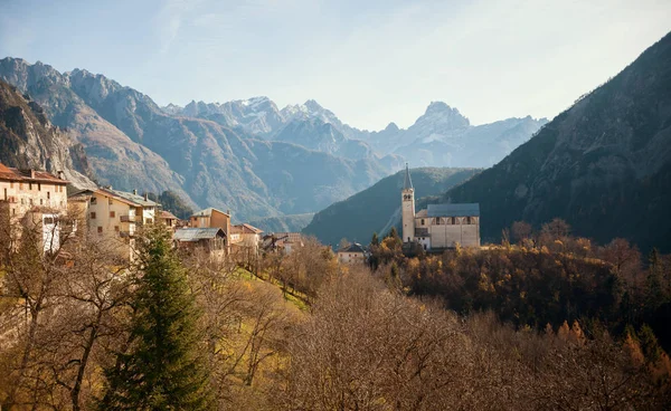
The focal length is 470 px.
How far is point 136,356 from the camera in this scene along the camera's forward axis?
2086 centimetres

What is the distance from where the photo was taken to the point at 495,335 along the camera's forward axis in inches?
2472

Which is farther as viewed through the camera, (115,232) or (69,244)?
(115,232)

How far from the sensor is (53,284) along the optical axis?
2292 centimetres

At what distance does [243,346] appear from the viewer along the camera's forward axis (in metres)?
41.3

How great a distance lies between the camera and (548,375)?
27.5m

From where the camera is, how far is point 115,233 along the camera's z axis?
54.4 m

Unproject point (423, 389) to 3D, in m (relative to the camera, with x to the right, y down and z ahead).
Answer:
(4.41, 9.24, 23.77)

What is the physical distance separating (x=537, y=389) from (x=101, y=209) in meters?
50.4

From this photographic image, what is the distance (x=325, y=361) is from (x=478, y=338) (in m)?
32.7

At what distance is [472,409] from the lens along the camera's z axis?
2209cm

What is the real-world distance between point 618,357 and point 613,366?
5.10 feet

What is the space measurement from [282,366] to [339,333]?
15677 mm

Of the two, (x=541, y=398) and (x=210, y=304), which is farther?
(x=210, y=304)

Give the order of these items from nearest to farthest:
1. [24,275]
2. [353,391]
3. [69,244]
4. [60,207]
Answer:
[353,391] < [24,275] < [69,244] < [60,207]

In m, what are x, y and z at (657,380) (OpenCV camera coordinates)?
(35.63, 19.40, 52.44)

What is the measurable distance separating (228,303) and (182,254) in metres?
5.79

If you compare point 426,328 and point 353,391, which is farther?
point 426,328

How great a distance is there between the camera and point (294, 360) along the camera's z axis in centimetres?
2791

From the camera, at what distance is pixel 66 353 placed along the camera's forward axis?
70.5ft

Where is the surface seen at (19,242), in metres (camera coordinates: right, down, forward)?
(-19.57, 2.32, 29.31)

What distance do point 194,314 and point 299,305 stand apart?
3991cm

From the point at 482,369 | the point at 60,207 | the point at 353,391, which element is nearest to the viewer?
the point at 353,391
